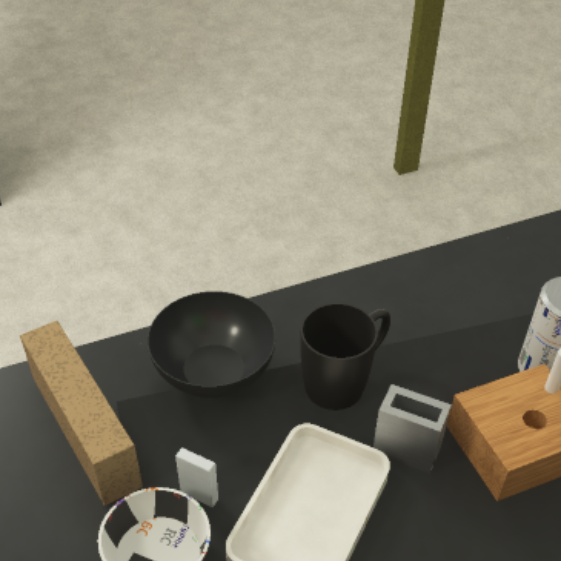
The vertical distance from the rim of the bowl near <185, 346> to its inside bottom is 5cm.
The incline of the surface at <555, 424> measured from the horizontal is 1°.
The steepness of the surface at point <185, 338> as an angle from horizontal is 41°.
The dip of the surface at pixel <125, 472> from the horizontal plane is 90°.
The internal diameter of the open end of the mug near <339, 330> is 8cm.
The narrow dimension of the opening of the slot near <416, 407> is 2cm.
